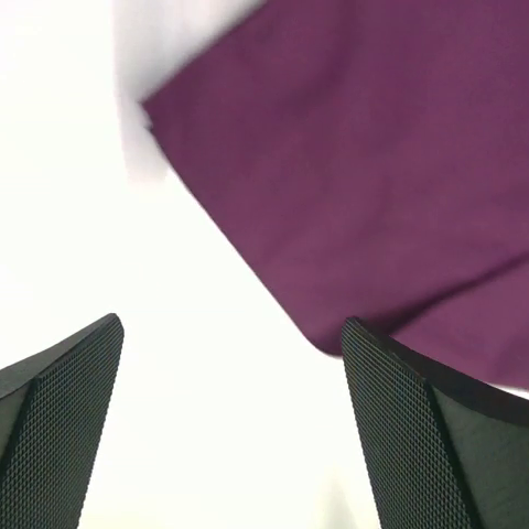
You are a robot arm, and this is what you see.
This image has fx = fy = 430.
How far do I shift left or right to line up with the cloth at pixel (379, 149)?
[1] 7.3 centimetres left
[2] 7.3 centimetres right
[2] 7.3 centimetres right
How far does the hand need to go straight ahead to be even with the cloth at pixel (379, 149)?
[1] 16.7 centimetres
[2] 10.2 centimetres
[2] 10.2 centimetres
